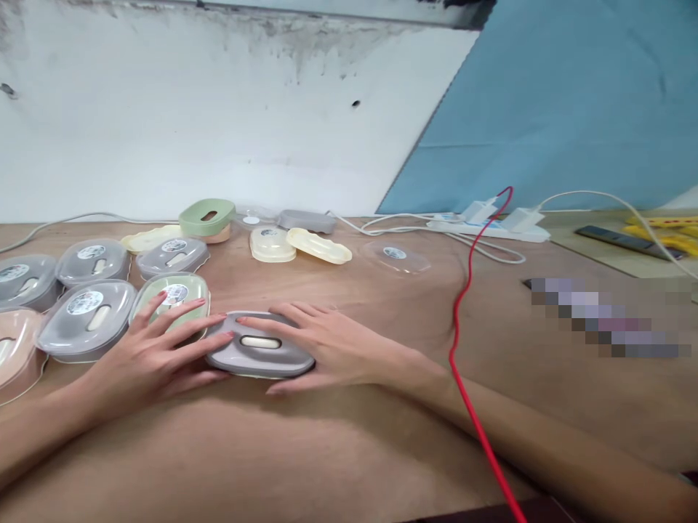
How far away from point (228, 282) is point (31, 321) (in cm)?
26.4

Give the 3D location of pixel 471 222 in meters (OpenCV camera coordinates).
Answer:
(0.270, -0.127, 0.718)

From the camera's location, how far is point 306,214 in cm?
51.3

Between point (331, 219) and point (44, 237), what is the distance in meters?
0.642

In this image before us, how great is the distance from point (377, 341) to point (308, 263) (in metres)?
0.234

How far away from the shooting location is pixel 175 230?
1.348ft

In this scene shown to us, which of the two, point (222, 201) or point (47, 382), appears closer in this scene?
point (47, 382)

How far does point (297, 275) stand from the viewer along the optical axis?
1.375ft

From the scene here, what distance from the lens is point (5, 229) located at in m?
0.270

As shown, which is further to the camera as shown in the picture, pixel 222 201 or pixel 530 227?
pixel 530 227

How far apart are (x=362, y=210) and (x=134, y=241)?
1.875 feet

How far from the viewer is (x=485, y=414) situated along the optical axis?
25.2 centimetres

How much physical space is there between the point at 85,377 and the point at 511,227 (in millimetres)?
866

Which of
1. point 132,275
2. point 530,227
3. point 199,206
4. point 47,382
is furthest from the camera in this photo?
point 530,227

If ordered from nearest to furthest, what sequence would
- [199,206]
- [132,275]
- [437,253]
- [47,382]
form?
[47,382]
[132,275]
[199,206]
[437,253]

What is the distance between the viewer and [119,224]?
1.262 ft

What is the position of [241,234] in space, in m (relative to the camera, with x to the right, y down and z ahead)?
(-0.229, -0.082, 0.473)

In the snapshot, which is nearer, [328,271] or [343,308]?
[343,308]

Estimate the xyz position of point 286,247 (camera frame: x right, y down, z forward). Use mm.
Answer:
(-119, -38, 456)

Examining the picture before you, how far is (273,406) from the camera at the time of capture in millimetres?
231

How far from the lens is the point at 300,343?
0.250 meters

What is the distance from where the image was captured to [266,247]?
0.438 meters

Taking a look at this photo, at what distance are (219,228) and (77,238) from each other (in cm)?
32.7
